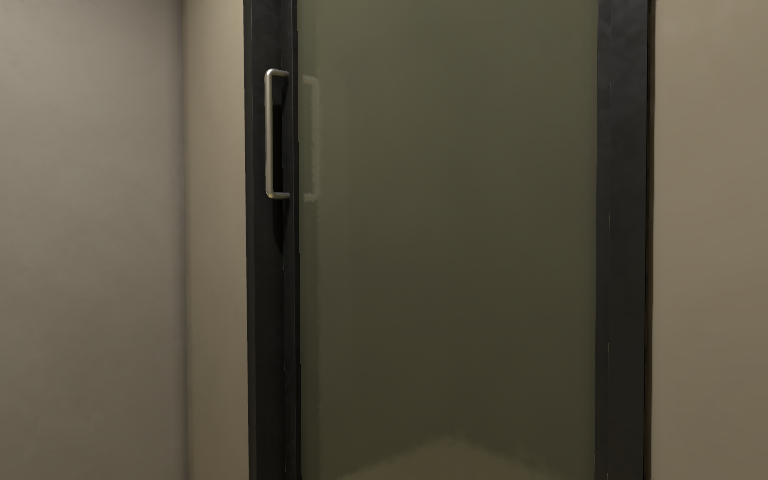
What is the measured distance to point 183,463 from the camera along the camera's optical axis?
1.44 metres

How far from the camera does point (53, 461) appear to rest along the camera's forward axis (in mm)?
1237

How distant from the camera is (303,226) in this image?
113.2cm

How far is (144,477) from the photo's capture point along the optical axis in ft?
4.51

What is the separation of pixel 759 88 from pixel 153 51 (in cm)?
134.2

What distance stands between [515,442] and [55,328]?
1.07 meters

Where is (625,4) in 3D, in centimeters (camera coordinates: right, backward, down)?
(24.3, -53.3, -23.7)

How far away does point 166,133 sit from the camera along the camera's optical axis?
54.89 inches

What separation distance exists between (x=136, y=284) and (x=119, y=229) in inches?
5.73

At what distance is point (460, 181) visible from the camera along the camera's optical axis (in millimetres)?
805

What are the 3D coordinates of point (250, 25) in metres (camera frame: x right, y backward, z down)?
(-0.281, -1.118, -0.452)

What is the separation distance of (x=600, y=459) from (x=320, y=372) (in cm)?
60.5

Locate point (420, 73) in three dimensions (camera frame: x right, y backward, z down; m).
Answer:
(0.059, -0.863, -0.271)

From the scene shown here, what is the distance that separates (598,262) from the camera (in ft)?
2.07

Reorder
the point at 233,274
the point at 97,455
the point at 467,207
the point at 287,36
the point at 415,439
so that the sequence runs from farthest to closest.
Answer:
the point at 97,455, the point at 233,274, the point at 287,36, the point at 415,439, the point at 467,207

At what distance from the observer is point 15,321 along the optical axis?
1.18m

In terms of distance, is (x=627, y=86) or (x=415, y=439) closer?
(x=627, y=86)

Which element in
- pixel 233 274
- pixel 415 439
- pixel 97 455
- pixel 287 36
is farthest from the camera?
pixel 97 455

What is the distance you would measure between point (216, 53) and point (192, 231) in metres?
0.45

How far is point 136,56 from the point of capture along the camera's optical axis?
134.2cm

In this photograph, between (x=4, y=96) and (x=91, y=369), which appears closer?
(x=4, y=96)

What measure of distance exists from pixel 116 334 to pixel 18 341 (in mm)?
203
